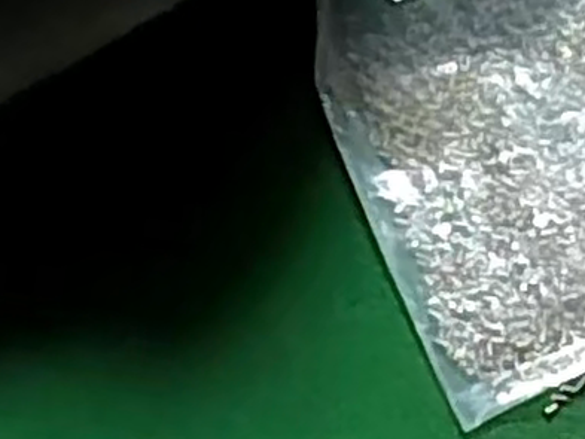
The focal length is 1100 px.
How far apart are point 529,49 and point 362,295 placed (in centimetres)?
6.3

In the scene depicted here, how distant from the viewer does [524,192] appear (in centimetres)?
22.1

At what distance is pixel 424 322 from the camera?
0.725ft

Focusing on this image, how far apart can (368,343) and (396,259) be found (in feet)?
0.060

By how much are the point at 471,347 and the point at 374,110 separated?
5.3 centimetres

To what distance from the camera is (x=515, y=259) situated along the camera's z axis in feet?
0.718

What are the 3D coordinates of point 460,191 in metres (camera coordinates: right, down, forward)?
(0.034, -0.006, 0.223)

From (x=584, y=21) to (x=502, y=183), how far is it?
0.041 metres

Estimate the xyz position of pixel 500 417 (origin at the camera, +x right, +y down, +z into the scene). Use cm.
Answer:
(4.1, 3.9, 21.5)

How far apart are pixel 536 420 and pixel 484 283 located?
29 mm

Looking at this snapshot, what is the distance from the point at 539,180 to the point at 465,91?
0.081ft

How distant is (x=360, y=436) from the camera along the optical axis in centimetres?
22.3

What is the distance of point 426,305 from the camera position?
22.2 cm

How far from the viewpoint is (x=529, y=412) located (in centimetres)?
21.5

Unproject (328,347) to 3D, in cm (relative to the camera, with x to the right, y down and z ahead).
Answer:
(0.8, 2.6, 22.8)

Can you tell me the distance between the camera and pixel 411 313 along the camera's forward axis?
221mm

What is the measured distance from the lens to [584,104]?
224mm

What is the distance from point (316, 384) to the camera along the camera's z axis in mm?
228
